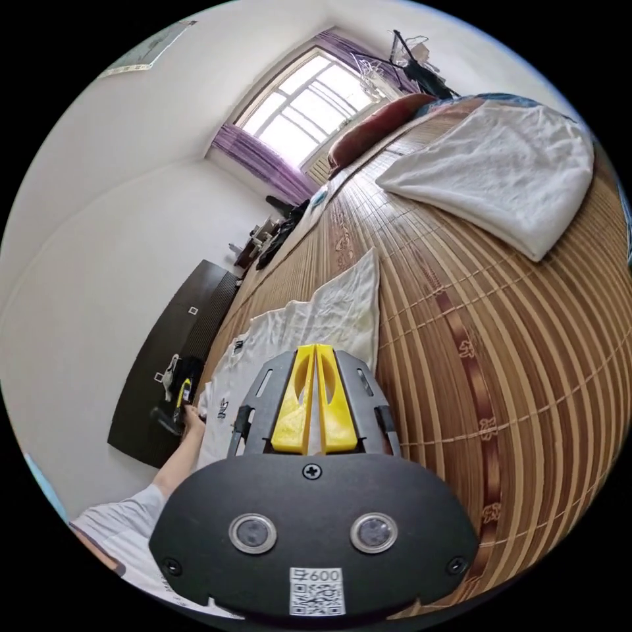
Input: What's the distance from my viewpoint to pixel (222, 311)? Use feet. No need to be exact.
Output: ~6 feet
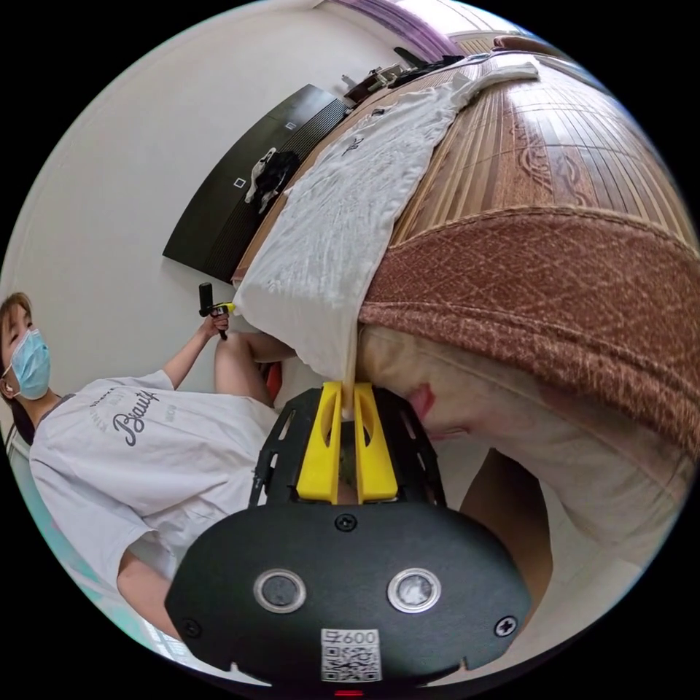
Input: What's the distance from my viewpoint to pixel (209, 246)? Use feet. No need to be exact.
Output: ~4 feet
